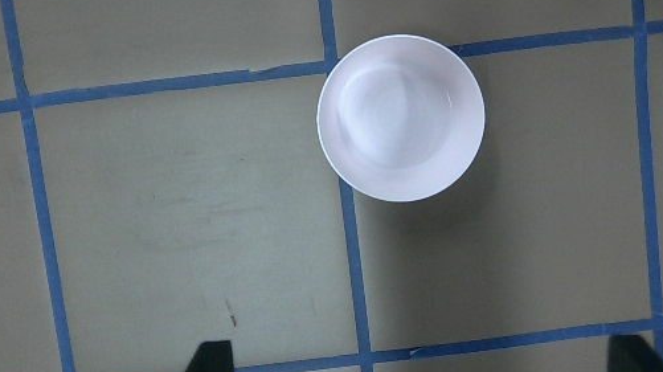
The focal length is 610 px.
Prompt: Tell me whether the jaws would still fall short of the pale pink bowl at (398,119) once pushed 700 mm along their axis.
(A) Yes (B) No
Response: B

